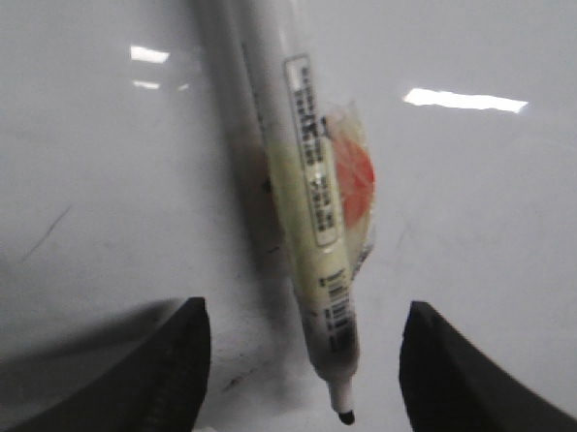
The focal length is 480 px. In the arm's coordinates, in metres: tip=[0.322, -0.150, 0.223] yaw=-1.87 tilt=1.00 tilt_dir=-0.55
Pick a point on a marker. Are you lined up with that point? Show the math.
Marker: pixel (310, 228)
Spot straight below the gripper: (304, 337)
Gap right in the picture ≈ -0.009 m
Gap up in the picture ≈ 0.016 m
Picture right, in the arm's axes = (cos(yaw), sin(yaw)) = (cos(-1.87), sin(-1.87)) = (-0.295, -0.956)
Picture up, in the arm's axes = (-sin(yaw), cos(yaw)) = (0.956, -0.295)
Move = gap right · picture right + gap up · picture up = -0.009 · (-0.295, -0.956) + 0.016 · (0.956, -0.295) = (0.018, 0.004) m
Target = tip + move = (0.322, -0.150) + (0.018, 0.004) = (0.340, -0.146) m
Distance to move = √(0.018² + 0.004²) = 0.018 m
Lined up (within 0.02 m)? 0.018 < 0.02, so yes
